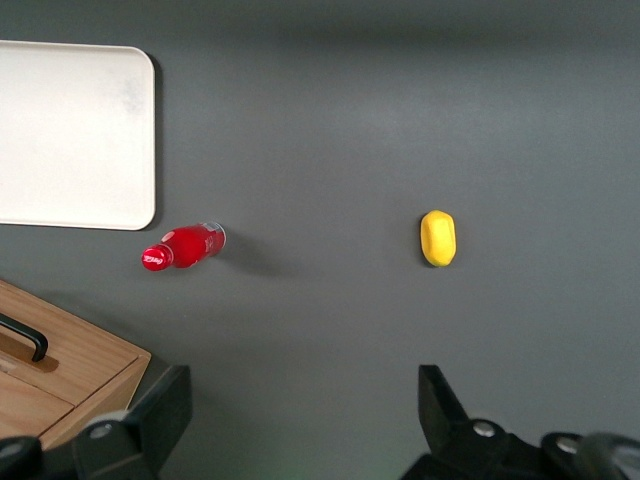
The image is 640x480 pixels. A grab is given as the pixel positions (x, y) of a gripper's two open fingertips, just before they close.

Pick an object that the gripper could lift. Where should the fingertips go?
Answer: [[413, 239], [457, 238]]

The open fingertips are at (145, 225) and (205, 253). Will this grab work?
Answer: No

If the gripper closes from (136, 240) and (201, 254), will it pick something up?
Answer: Yes

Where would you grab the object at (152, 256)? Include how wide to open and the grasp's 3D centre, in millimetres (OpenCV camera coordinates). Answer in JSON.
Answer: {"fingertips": [[169, 282], [176, 225]], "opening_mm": 68, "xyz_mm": [-178, 16, 450]}

